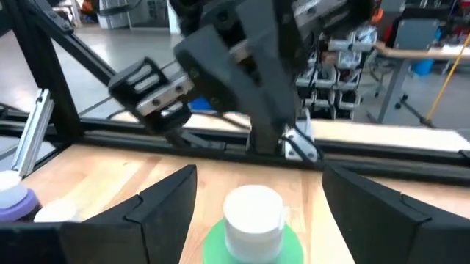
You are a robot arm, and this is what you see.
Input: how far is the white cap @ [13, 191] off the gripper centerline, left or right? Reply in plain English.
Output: The off-center distance of the white cap @ [13, 191] from the gripper centerline is 20.9 cm to the left.
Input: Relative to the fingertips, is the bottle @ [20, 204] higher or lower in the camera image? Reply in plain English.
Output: The bottle @ [20, 204] is lower in the camera image.
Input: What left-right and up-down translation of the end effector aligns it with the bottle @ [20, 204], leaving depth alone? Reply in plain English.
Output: Depth aside, aligning with the bottle @ [20, 204] needs a move of 20.9 cm to the left and 8.1 cm down.
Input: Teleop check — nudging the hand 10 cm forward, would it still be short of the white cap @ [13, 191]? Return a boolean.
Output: false
